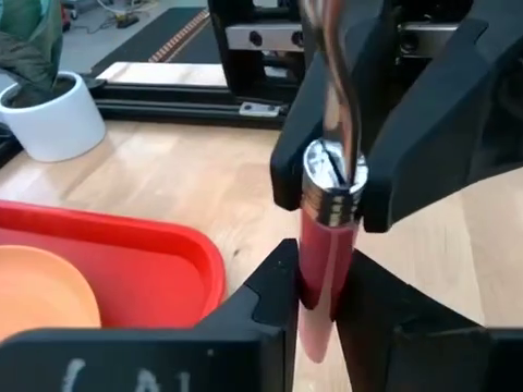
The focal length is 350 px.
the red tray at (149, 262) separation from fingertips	9.4in
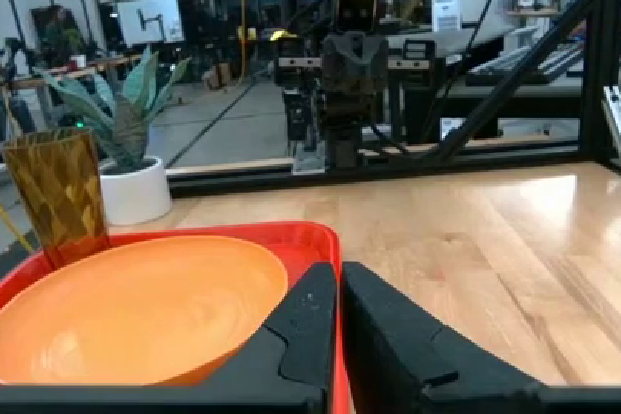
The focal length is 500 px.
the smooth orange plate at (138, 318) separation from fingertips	15.2in
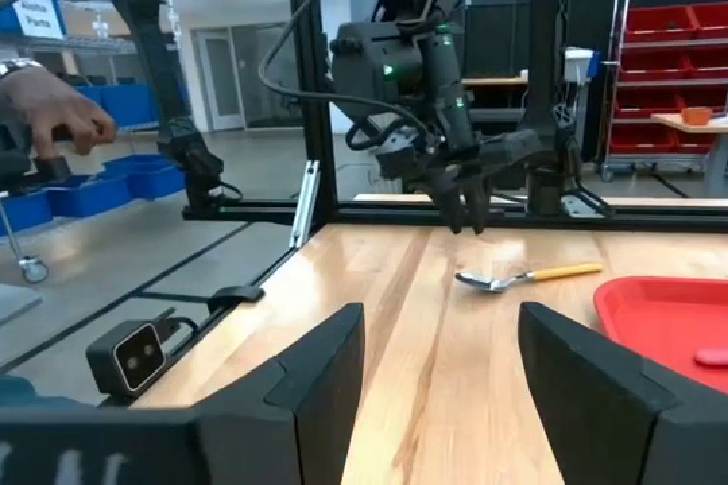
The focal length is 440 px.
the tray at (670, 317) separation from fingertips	15.7in
